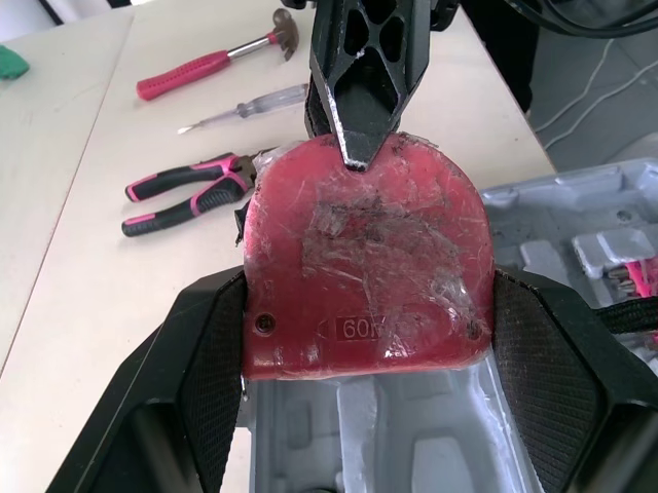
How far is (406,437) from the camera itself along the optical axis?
0.628 ft

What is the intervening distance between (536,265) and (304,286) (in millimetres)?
167

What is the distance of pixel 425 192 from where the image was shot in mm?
94

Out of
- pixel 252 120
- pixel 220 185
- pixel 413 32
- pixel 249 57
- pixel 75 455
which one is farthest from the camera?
pixel 249 57

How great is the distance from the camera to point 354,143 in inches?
3.70

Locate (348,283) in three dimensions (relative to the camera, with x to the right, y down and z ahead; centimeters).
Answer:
(0.4, 0.9, 9.0)

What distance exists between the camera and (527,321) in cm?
7.9

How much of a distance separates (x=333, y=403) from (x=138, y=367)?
0.518 feet

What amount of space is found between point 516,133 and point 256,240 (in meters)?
0.255

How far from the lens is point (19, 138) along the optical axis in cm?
44.5

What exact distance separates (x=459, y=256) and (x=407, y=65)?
4.5cm

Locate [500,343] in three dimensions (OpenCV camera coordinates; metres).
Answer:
(0.039, 0.023, 0.092)

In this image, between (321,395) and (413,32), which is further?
(321,395)

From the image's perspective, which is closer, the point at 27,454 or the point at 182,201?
the point at 27,454

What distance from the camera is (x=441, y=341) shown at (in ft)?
0.288

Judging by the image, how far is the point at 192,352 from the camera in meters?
0.064

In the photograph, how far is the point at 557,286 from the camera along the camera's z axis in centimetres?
8.0
